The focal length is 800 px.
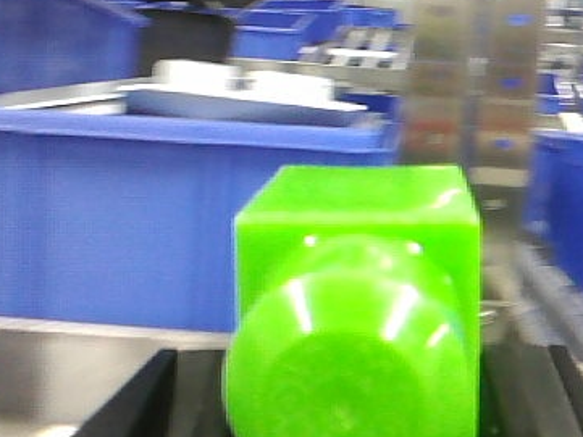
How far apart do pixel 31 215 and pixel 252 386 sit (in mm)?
510

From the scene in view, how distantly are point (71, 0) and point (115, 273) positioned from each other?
2.008 ft

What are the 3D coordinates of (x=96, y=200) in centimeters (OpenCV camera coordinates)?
(-13.4, -1.3, 56.0)

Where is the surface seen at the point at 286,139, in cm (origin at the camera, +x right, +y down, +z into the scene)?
(-0.3, -5.3, 52.5)

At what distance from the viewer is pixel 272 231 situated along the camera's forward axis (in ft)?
0.33

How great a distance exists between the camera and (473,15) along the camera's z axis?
1.911 ft

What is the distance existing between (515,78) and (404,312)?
1.770 ft

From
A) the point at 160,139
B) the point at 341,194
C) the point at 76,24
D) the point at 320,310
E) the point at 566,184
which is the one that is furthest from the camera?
the point at 76,24

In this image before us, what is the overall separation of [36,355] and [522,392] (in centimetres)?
50.0

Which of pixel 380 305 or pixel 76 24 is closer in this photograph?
pixel 380 305

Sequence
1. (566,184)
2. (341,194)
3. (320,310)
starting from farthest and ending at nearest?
(566,184) > (341,194) > (320,310)

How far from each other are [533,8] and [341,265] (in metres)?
0.54

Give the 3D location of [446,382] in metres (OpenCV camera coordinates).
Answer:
(0.017, 0.018, 0.089)

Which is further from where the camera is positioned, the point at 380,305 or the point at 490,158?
the point at 490,158

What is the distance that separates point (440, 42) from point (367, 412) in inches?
21.03

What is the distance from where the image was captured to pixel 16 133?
552 mm

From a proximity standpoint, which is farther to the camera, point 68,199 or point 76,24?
point 76,24

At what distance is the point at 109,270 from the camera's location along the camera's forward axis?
573 millimetres

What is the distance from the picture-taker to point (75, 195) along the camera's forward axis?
56.1cm

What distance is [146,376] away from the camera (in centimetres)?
10.6

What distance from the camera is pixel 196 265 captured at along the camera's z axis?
1.850ft

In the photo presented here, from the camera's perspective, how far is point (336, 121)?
553 mm

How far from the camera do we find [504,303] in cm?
62.1
